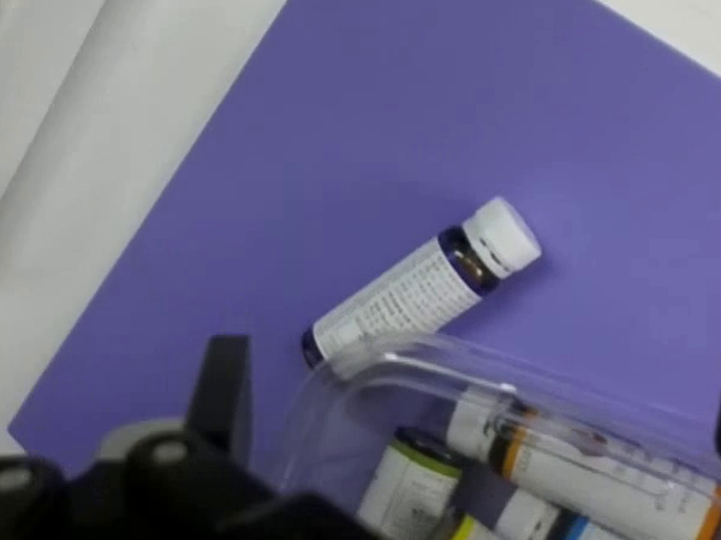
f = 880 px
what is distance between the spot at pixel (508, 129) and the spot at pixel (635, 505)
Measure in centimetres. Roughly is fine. That's roughly 12 cm.
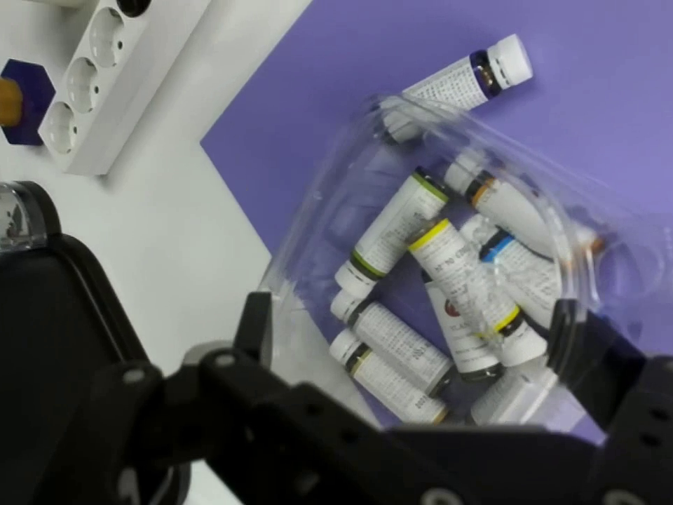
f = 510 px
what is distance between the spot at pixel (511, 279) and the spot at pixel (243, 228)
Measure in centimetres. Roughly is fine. That's roughly 19 cm.
